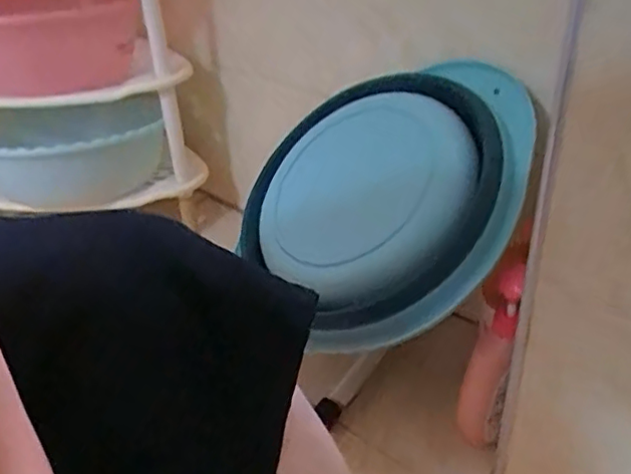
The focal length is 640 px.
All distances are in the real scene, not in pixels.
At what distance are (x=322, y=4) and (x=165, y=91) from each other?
12.39 inches

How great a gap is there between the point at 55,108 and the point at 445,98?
2.431ft

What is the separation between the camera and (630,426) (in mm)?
546

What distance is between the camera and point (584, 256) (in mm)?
522

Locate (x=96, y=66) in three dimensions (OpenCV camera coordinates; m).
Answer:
(-0.385, -0.299, 1.124)

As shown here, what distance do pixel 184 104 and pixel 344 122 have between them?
452 millimetres

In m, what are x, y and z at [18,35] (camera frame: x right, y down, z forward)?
(-0.542, -0.367, 1.164)

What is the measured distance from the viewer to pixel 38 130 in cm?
112.5

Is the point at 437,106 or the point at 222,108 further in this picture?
the point at 222,108

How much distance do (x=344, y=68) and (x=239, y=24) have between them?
212mm

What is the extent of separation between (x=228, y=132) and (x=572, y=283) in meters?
0.736

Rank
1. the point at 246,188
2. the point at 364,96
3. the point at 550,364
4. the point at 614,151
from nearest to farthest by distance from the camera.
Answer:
1. the point at 614,151
2. the point at 550,364
3. the point at 364,96
4. the point at 246,188

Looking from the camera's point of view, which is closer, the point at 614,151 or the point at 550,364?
the point at 614,151

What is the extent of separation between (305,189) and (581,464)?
0.455 m

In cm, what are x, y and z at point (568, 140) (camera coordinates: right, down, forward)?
(19.1, -7.3, 48.2)

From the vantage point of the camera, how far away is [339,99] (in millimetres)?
847

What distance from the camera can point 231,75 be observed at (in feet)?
3.557

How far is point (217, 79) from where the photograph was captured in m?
1.091

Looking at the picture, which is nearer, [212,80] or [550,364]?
[550,364]

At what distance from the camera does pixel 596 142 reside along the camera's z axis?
44.9 cm

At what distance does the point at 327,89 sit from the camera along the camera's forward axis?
39.95 inches

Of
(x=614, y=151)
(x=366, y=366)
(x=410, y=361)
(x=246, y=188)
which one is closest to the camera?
(x=614, y=151)

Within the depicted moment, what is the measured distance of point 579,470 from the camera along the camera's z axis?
0.592 m
